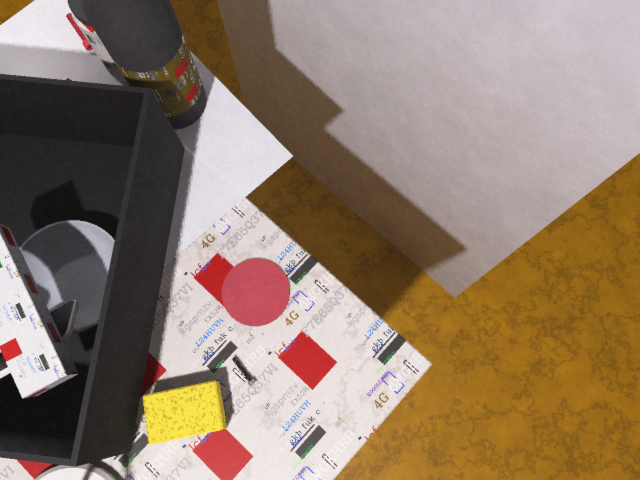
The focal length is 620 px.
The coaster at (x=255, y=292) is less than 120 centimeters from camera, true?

yes

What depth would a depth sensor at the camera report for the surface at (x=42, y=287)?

79.3 centimeters

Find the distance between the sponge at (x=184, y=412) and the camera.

72.8 centimeters

